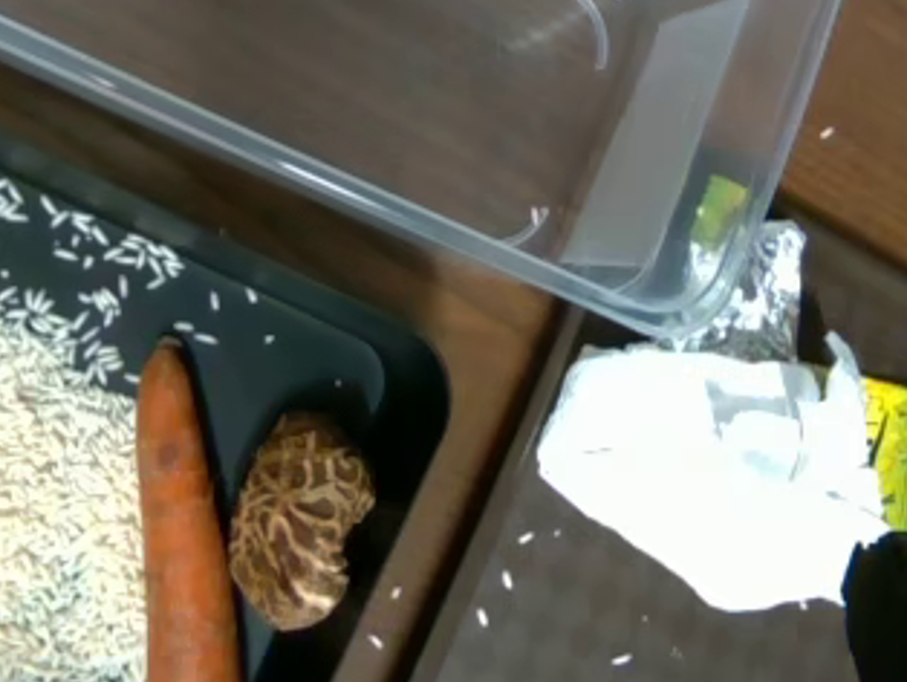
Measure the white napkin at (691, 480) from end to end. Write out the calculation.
Real span ≈ 10.6 cm
Opposite edges: (557, 490), (869, 468)
Apparent span = √((869 − 557)² + (490 − 468)²) = 313 px
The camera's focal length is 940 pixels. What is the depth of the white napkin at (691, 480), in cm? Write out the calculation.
Distance = focal length × real span / apparent span = 940 × 10.6 / 313 = 31.8 cm
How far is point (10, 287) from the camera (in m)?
0.280
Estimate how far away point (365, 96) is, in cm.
31.2
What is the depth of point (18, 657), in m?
0.280
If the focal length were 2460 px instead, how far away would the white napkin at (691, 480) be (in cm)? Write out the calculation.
Distance = focal length × real span / apparent span = 2460 × 10.6 / 313 = 83.3 cm
